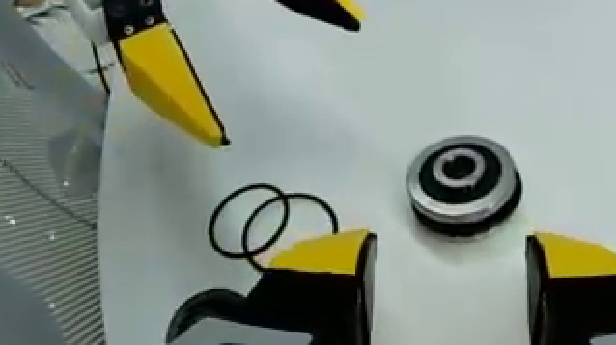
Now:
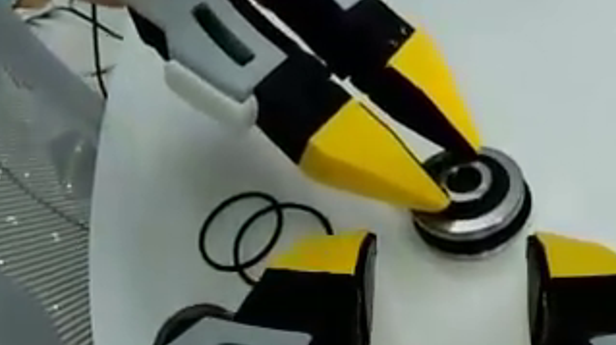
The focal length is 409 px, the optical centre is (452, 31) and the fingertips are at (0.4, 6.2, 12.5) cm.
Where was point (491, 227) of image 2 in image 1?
[484, 210]
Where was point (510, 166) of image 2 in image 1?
[503, 155]
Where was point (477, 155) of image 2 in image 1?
[471, 144]
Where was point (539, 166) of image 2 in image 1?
[531, 158]
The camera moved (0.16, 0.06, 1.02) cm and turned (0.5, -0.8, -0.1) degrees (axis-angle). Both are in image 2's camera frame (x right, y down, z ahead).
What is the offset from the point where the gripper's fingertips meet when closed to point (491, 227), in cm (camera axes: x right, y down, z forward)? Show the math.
In image 1: (484, 210)
Lens distortion: too large to triangulate
Depth ≈ 12.1 cm
Right of the camera ≈ 1.3 cm
Down from the camera ≈ 6.3 cm
From the fingertips = (right, down, depth) − fingertips = (1.3, 6.3, 12.1) − (0.4, 6.2, 12.5) = (0.9, 0.1, -0.4) cm
Between the fingers? yes
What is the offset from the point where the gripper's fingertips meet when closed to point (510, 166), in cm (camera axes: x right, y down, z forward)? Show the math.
In image 1: (503, 155)
Lens distortion: small
With the camera's turn undone = (503, 155) rotated by (-0.5, 0.8, 0.1) degrees = (509, 159)
Shift in y = 159 − 166 = -7 px, too small to triangulate
Depth ≈ 13.8 cm
Right of the camera ≈ 2.1 cm
Down from the camera ≈ 4.8 cm
From the fingertips = (right, down, depth) − fingertips = (2.1, 4.8, 13.8) − (0.4, 6.2, 12.5) = (1.7, -1.4, 1.3) cm
Between the fingers? maybe
